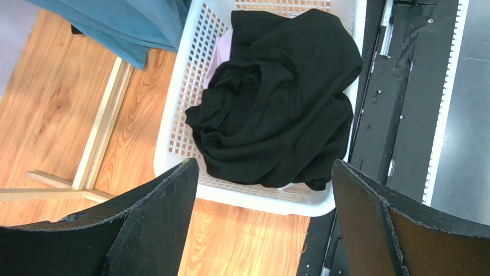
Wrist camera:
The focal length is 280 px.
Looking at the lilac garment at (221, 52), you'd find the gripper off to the right in this shot.
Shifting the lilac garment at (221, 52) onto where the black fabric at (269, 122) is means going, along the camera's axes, 7.8 cm right, 12.1 cm down and 12.7 cm back.
